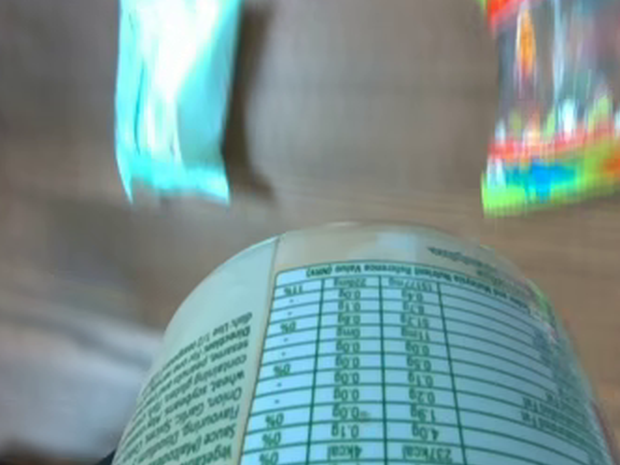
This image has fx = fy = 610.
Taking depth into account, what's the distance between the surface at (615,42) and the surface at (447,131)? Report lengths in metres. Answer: I get 0.09 metres.
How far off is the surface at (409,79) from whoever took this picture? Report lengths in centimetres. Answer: 33 centimetres from the camera.
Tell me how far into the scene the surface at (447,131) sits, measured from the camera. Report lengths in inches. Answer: It's 13 inches away.
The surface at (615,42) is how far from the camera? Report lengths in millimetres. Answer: The depth is 256 millimetres.
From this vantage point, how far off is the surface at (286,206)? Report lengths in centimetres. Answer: I'd estimate 36 centimetres.
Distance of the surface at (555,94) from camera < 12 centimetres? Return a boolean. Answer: false
